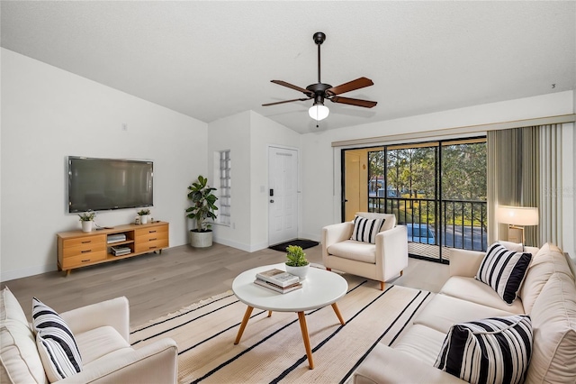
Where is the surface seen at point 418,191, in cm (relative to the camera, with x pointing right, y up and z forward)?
(220, 1, 466)

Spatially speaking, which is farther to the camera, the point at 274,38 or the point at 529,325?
the point at 274,38

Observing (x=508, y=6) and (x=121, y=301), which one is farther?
(x=508, y=6)

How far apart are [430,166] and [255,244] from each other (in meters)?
3.24

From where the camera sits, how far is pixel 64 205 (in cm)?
401

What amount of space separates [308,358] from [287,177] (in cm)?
416

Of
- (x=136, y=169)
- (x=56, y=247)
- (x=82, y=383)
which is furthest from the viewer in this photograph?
(x=136, y=169)

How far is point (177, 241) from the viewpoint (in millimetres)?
5371

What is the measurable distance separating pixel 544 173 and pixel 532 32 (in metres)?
1.79

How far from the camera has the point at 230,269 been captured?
3.95m

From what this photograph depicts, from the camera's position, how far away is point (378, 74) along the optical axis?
331 cm

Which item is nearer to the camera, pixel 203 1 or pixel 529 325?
pixel 529 325

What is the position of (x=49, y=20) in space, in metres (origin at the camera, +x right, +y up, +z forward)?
(-2.46, 1.77, 2.86)

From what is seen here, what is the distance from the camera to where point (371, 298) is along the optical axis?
2.95 metres

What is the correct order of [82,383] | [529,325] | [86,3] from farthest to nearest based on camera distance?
[86,3] → [529,325] → [82,383]

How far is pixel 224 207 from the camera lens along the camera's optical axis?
18.6ft

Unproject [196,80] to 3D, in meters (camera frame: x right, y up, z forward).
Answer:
(-1.30, 1.58, 3.95)

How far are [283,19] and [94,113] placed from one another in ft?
11.1

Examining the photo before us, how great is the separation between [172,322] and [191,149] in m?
3.73

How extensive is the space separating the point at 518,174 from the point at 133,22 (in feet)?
15.7

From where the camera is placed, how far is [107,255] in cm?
411

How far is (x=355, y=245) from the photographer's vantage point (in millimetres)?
3531

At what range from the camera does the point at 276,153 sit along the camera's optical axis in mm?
5496
